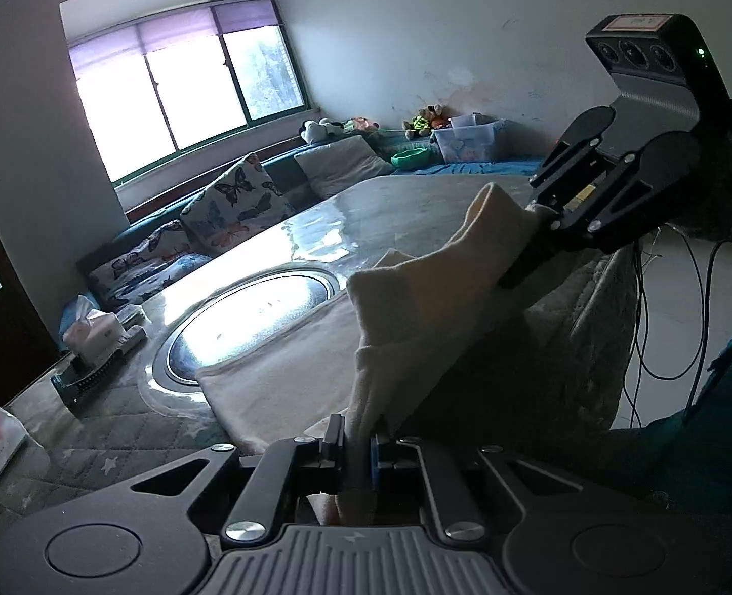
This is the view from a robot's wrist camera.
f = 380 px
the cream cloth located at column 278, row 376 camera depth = 31.9 centimetres
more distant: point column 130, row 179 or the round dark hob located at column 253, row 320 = point column 130, row 179
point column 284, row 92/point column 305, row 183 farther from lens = point column 284, row 92
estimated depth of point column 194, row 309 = 55.1 centimetres
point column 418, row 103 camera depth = 255.4 centimetres
